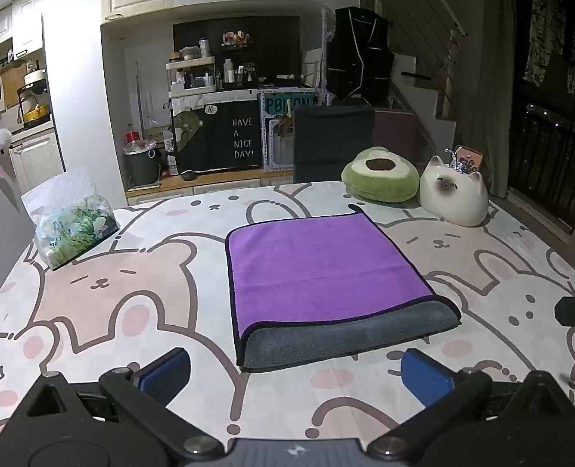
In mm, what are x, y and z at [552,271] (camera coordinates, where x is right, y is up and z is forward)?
(540, -55, 489)

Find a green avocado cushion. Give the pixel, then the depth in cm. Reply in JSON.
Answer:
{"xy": [383, 177], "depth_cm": 66.2}

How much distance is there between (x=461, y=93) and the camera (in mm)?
2552

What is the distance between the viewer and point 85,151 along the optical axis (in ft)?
6.17

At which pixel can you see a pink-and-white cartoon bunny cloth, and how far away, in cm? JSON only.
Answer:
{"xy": [133, 289], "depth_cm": 46.5}

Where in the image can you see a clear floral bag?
[73, 229]

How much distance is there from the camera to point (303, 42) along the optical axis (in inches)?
87.12

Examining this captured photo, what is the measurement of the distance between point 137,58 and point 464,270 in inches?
101.29

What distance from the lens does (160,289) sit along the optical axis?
0.46m

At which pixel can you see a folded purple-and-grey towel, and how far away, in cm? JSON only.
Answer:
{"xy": [318, 276], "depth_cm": 48.0}

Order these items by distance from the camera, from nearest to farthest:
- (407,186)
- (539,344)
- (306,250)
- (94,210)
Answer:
1. (539,344)
2. (306,250)
3. (94,210)
4. (407,186)

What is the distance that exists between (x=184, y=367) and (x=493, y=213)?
813 millimetres

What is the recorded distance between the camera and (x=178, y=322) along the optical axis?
1.332 ft

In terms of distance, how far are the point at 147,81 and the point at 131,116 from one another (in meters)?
0.31

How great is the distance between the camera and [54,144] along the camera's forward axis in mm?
1792

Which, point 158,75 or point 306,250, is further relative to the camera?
point 158,75

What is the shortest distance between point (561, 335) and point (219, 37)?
8.220 ft

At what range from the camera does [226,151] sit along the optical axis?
7.328 feet

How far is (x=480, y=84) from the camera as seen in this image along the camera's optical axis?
252.7cm

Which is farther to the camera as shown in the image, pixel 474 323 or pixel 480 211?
pixel 480 211

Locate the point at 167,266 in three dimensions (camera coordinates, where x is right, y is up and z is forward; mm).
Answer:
(-203, -52, 516)

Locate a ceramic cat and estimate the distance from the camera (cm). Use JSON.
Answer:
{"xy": [454, 194], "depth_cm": 61.5}
